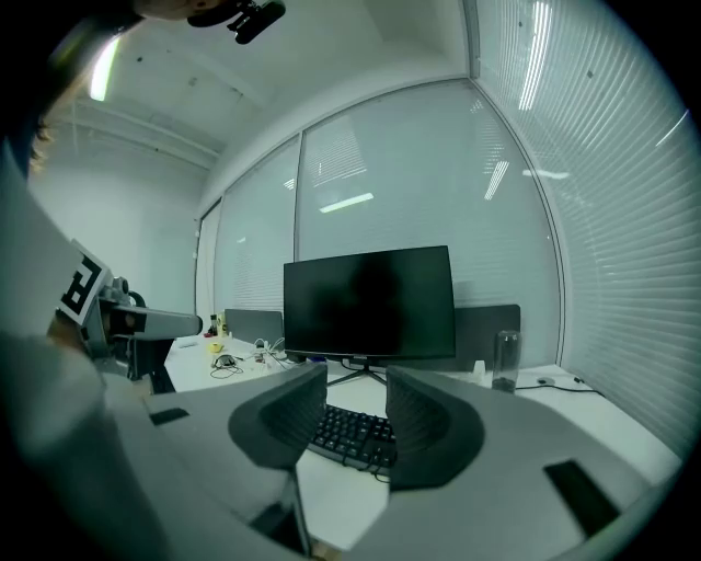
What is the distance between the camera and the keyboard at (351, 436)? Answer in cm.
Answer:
26.7
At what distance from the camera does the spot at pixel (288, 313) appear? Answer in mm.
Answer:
614
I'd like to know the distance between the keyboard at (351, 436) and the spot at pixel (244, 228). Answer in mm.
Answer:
1555
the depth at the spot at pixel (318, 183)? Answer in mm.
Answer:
897
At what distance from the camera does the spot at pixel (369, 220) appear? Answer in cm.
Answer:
73.8
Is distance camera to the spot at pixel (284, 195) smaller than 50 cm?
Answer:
No
